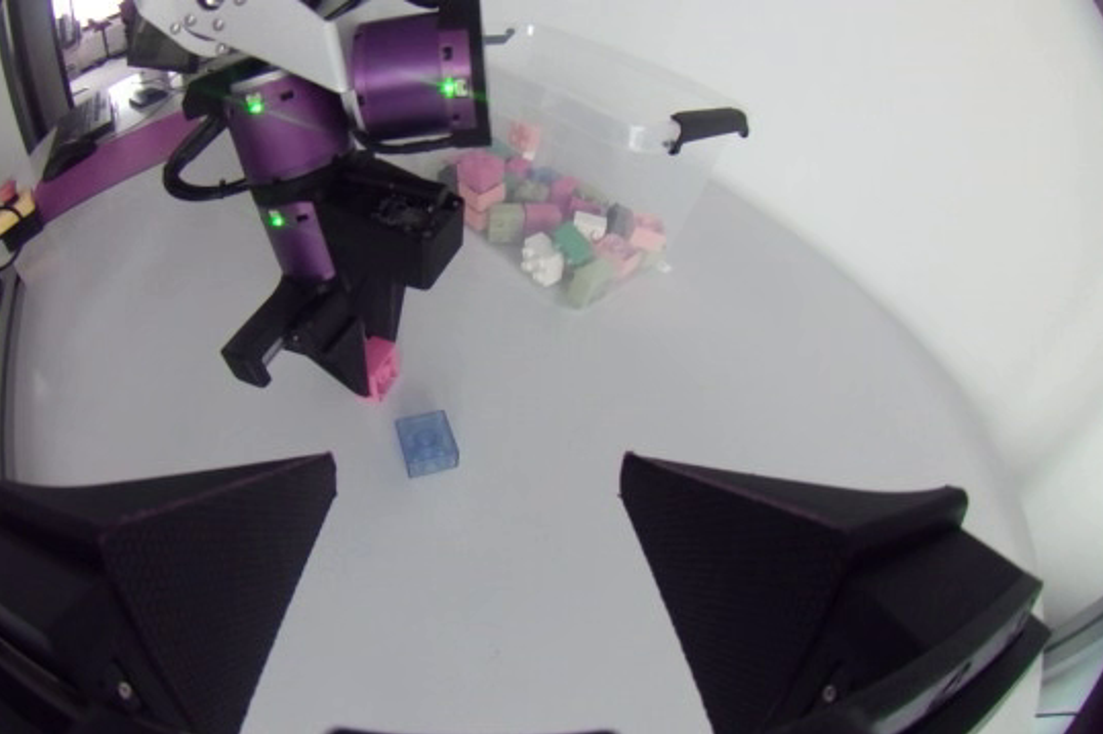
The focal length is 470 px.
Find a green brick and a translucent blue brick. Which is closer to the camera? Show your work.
Green brick: at (595, 275), depth ≈ 34.9 cm
Translucent blue brick: at (427, 439), depth ≈ 27.0 cm
Compare the depths: 27.0 < 34.9
Closer: translucent blue brick
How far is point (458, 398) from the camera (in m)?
0.32
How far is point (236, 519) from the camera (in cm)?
6.7
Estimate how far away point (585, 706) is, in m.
0.19
